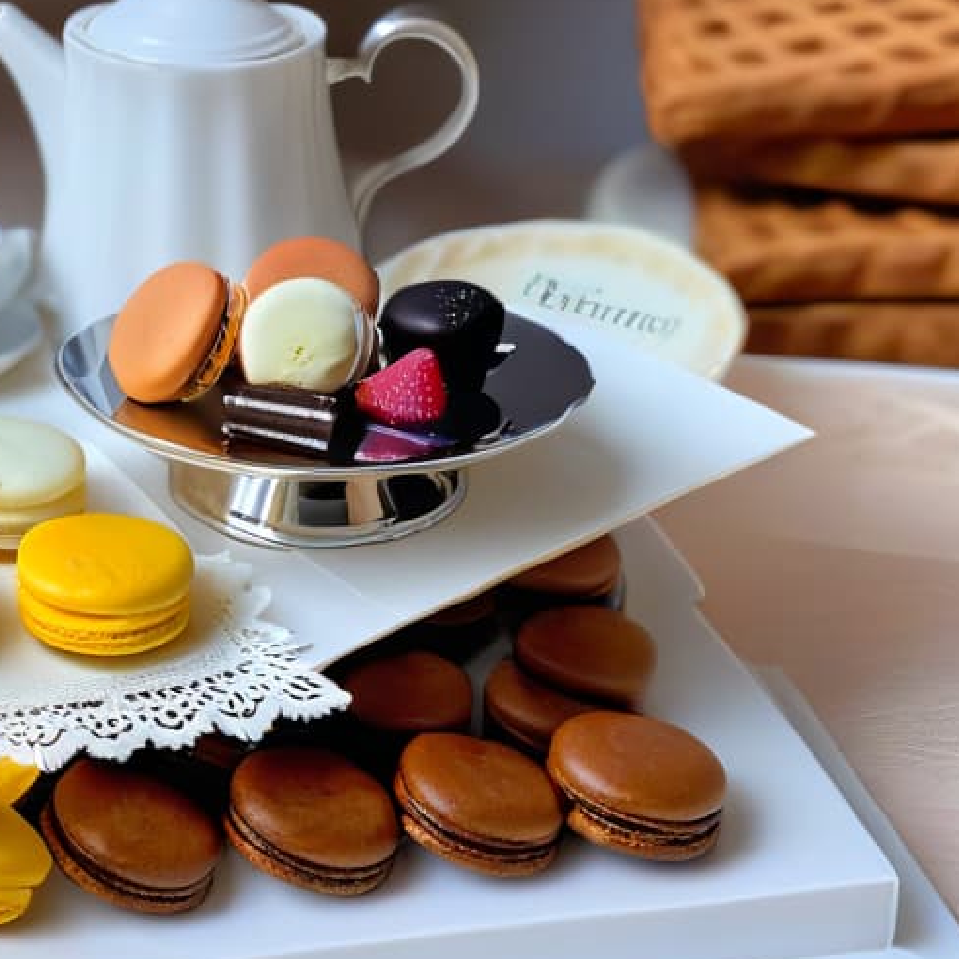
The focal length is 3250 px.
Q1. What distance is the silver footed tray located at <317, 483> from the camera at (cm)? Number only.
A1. 97.0

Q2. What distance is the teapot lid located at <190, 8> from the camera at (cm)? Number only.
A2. 106.0

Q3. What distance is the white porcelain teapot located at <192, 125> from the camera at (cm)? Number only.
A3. 105.5

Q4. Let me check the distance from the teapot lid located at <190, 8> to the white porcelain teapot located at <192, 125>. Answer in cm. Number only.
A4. 3.9

